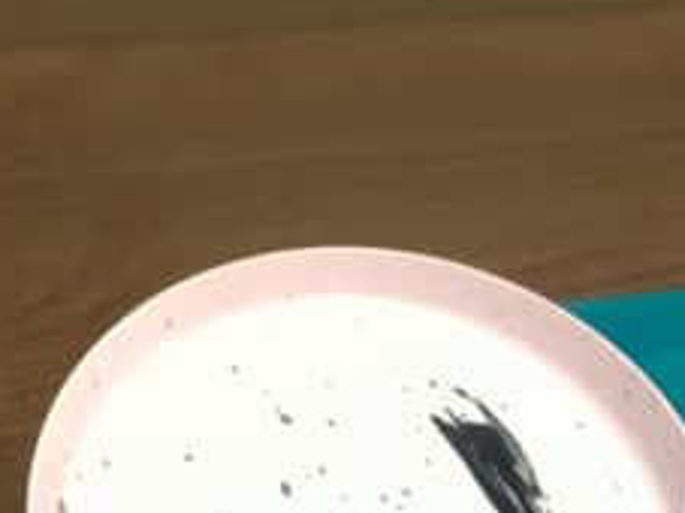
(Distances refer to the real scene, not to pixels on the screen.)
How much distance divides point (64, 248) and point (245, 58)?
0.661ft

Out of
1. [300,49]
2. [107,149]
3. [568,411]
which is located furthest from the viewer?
[300,49]

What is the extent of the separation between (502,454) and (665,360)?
88mm

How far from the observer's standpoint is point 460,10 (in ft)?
2.047

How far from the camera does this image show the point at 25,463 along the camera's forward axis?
0.315 metres

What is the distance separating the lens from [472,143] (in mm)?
488

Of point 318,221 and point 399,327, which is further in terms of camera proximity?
point 318,221

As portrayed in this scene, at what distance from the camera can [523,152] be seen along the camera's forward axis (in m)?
0.483

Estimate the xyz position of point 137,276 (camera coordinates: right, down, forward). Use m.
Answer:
(-0.084, 0.008, 0.396)

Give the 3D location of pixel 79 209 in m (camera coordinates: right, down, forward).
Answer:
(-0.120, -0.021, 0.435)

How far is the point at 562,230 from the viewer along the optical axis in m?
0.428

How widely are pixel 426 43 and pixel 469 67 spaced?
0.040 metres

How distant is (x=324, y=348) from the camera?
12.96 inches

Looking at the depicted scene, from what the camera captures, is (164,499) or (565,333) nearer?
(164,499)

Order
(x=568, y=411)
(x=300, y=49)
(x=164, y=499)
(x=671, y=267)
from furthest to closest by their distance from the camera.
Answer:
(x=300, y=49) > (x=671, y=267) > (x=568, y=411) > (x=164, y=499)

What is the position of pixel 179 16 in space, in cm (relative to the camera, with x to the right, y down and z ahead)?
(-10.2, -14.9, 59.2)

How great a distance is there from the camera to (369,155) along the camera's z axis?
0.479 m

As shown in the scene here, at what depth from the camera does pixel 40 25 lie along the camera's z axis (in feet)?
1.898

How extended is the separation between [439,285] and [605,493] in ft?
0.270

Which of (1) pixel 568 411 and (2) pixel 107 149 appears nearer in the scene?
(1) pixel 568 411

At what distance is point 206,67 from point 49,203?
0.157 m

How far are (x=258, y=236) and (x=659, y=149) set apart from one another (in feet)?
0.661

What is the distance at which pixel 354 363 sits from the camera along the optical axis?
0.326m
